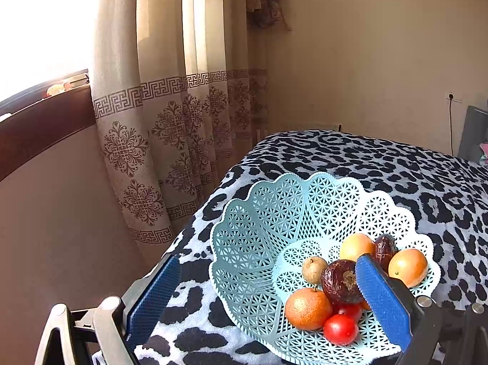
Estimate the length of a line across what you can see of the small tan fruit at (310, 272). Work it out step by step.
Physical size ~ 2.6 cm
Endpoints: (307, 282), (318, 256)
Apparent size = sqrt((318 - 307)**2 + (282 - 256)**2) = 28 px
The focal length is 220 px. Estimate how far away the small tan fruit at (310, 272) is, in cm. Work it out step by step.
Distance from the camera = focal length * physical size / apparent size = 220 * 2.6 / 28 = 20.4 cm
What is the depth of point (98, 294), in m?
0.471
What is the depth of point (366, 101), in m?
1.431
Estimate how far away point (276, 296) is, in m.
0.193
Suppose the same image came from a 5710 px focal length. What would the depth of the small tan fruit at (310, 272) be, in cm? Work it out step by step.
Distance from the camera = focal length * physical size / apparent size = 5710 * 2.6 / 28 = 530.2 cm
